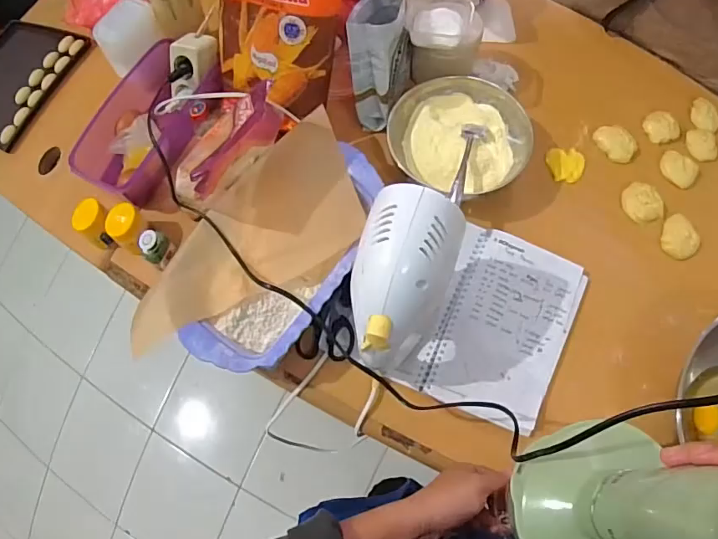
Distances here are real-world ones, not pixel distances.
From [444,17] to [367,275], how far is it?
37.5 cm

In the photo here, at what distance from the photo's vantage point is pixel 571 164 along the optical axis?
631mm

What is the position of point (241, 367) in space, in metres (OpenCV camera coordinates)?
(-0.122, 0.093, 0.510)

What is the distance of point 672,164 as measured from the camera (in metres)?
0.616

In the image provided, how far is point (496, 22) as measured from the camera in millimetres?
731

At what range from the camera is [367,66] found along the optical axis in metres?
0.589

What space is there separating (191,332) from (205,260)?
85mm

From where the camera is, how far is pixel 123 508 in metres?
1.194

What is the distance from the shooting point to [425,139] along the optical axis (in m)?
0.616

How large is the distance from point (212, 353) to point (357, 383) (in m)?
0.165

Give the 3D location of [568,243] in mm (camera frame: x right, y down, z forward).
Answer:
(256, -36, 600)

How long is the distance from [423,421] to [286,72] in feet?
1.399

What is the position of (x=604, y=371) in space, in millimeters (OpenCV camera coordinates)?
(287, 117, 545)

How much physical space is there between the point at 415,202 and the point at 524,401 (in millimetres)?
263

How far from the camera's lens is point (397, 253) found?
0.415 meters

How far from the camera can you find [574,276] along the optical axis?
567 mm

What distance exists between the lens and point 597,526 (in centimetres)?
26.8
